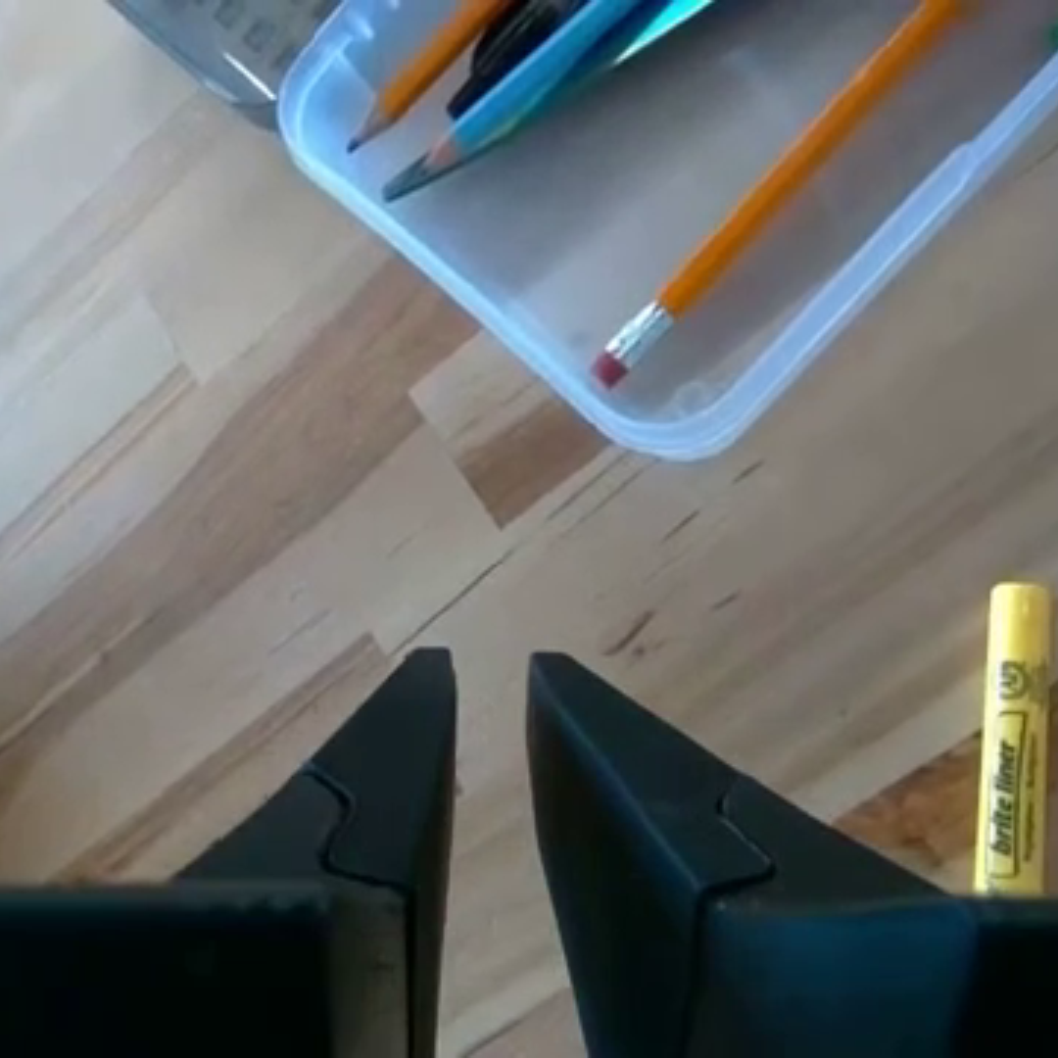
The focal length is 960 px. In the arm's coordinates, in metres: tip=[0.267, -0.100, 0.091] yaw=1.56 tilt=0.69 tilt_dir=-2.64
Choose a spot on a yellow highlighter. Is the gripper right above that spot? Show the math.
Yellow highlighter: at (1012, 733)
Spot straight below the gripper: (643, 730)
Error right in the image: about 0.064 m
Error up in the image: about -0.002 m
Image right, in the arm's axes = (cos(yaw), sin(yaw)) = (cos(1.56), sin(1.56)) = (0.011, 1.000)
Image up, in the arm's axes = (-sin(yaw), cos(yaw)) = (-1.000, 0.011)
Move = error right * image right + error up * image up = 0.064 * (0.011, 1.000) + (-0.002) * (-1.000, 0.011) = (0.003, 0.064) m
Target = tip + move = (0.267, -0.100) + (0.003, 0.064) = (0.270, -0.036) m
Distance to move = sqrt(0.003^2 + 0.064^2) = 0.064 m
Lined up (within 0.02 m)? 0.064 >= 0.02, so no
